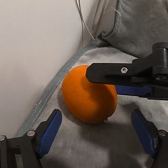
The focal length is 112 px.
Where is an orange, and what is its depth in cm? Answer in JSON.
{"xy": [84, 98], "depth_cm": 10.7}
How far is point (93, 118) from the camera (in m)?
0.113
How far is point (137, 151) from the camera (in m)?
0.115
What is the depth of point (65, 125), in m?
0.122
